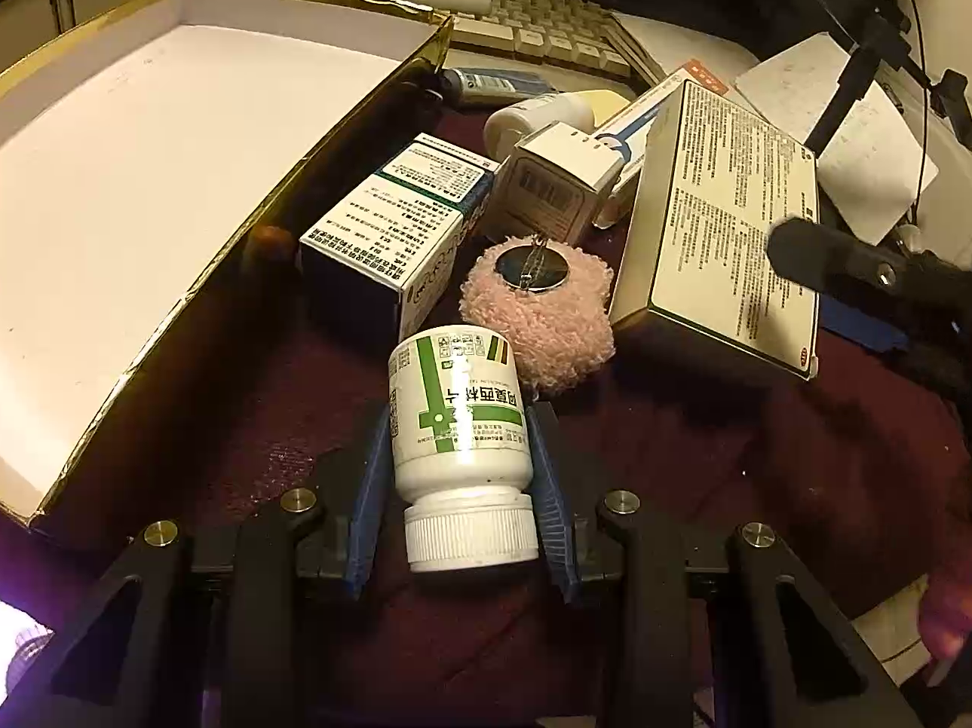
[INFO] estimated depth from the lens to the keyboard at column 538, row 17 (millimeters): 320
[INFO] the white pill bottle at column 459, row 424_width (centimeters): 3.0
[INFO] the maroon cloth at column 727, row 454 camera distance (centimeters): 14.5
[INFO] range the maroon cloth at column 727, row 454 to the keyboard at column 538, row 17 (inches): 13.3
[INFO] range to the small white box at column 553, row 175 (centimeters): 14.4
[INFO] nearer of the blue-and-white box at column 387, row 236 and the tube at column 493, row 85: blue-and-white box
